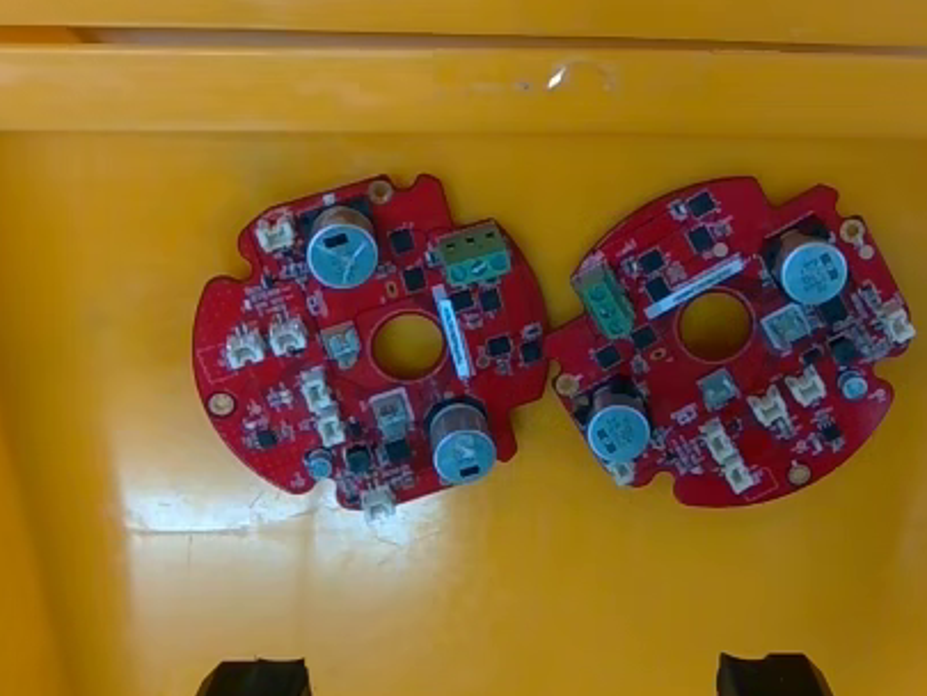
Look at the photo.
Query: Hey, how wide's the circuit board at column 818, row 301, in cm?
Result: 8.9
